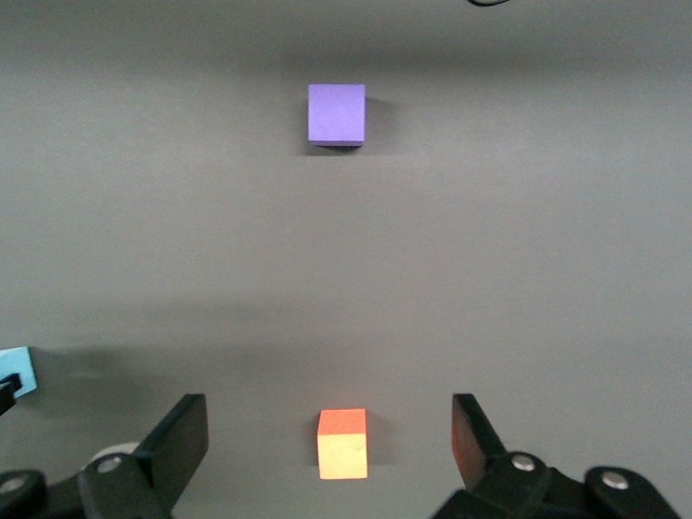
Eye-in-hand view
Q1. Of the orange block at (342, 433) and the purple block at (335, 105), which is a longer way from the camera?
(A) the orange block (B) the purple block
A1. A

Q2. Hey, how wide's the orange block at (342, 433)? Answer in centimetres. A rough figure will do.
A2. 6 centimeters

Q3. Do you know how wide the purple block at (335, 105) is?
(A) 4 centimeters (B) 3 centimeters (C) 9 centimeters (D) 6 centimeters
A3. D

